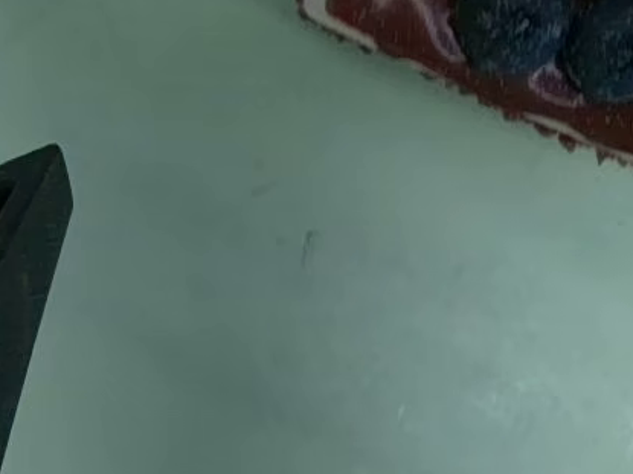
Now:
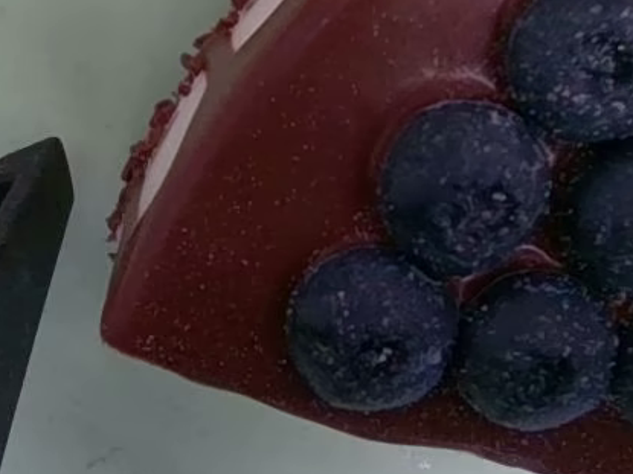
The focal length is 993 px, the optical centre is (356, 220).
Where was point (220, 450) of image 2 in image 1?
[353, 188]
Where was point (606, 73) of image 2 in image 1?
out of view
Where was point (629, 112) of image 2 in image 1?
out of view
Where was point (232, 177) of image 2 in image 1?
out of view
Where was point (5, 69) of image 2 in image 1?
out of view
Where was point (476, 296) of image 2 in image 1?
out of view
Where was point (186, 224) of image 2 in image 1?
out of view
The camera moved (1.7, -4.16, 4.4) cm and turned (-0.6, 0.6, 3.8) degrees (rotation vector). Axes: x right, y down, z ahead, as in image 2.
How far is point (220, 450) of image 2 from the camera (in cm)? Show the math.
Match in image 1: (353, 188)
Lens distortion: small
With the camera's turn undone = (353, 188) rotated by (0.6, -0.6, -3.8) degrees = (340, 178)
Shift in y = 178 - 450 = -272 px
Pixels from centre = 178 - 220 = -42 px
Depth = (focal length * move down - pixels from centre * move ahead) / shift = (993 * (-4.16) - (-42) * 4.4) / (-272) = (-4130.88 - (-184.8)) / (-272) = -3946.08 / (-272) = 14.5 cm
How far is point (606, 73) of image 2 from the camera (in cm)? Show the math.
Match in image 1: out of view, so can't triangulate
Estimated depth ≈ 8.6 cm
